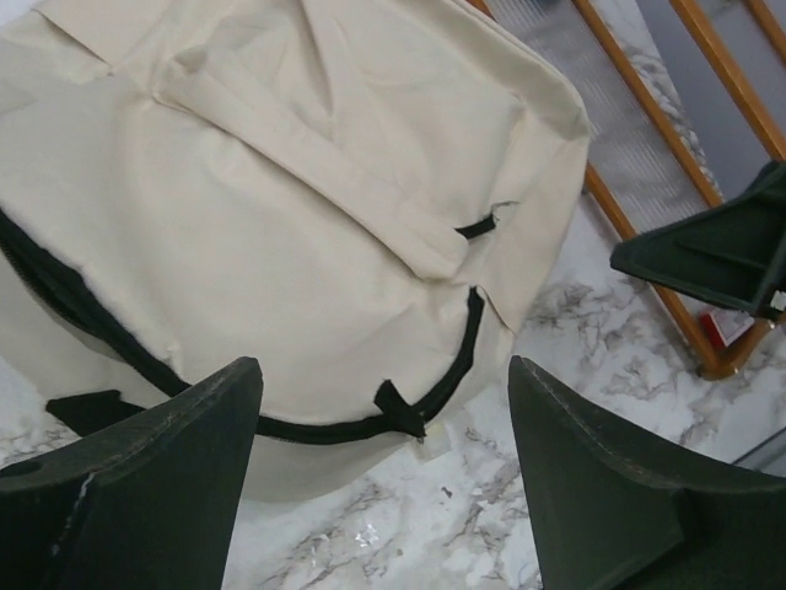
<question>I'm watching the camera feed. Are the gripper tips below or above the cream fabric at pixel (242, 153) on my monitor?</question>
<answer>The gripper tips appear below the cream fabric at pixel (242, 153) in the camera image.</answer>
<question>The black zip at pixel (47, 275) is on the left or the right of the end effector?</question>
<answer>Left, that's it.</answer>
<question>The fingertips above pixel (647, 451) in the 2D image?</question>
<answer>Yes.</answer>
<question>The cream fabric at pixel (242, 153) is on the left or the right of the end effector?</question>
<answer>Left, that's it.</answer>
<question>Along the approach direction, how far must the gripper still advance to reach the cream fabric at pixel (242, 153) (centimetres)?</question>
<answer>About 18 cm, forward only.</answer>
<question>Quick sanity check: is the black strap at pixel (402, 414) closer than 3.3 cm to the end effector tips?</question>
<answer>No</answer>
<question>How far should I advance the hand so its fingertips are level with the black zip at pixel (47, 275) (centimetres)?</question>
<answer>It's 6 cm.</answer>
